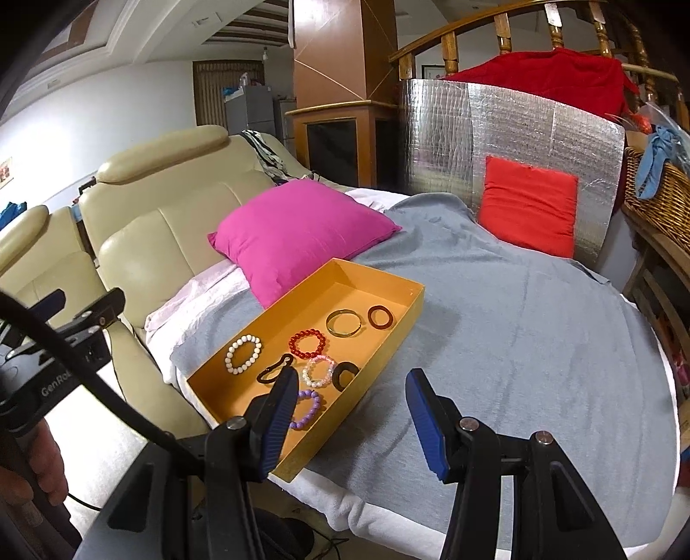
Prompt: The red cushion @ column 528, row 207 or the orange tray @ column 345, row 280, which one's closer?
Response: the orange tray

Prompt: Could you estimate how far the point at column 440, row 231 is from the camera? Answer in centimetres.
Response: 71.1 centimetres

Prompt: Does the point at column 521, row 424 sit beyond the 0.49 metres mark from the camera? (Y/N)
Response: N

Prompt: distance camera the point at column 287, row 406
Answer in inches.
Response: 4.0 inches

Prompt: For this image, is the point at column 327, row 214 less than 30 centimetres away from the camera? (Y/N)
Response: N

